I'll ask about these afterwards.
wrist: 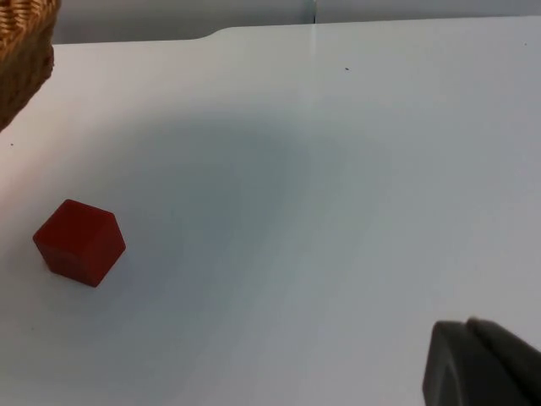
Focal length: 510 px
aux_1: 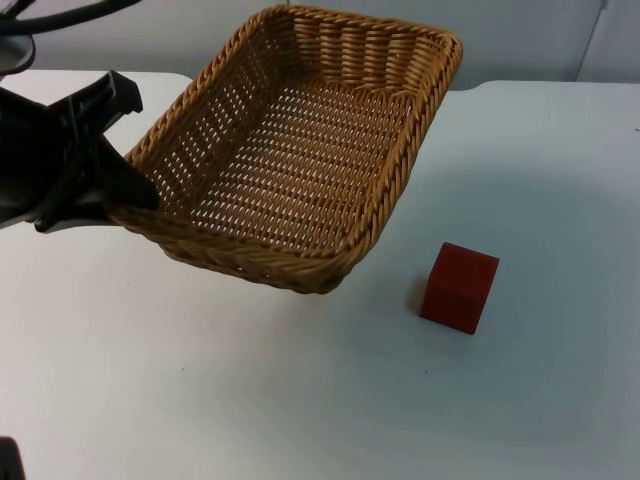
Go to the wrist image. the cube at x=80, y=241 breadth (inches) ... 2.6
